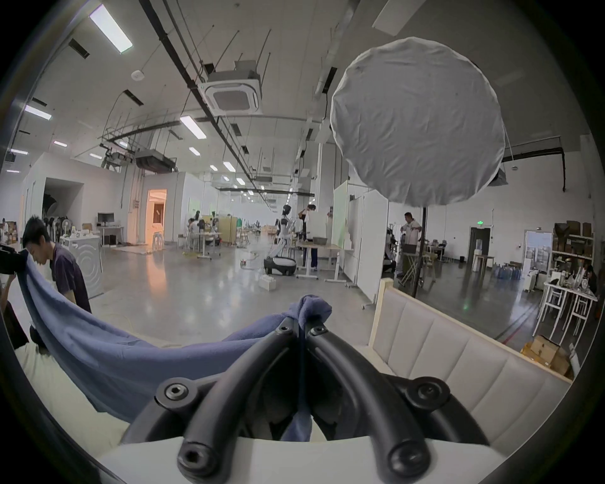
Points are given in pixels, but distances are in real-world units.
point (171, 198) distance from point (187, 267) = 152.5 in
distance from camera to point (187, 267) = 140.0 in
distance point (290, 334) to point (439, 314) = 26.9 in
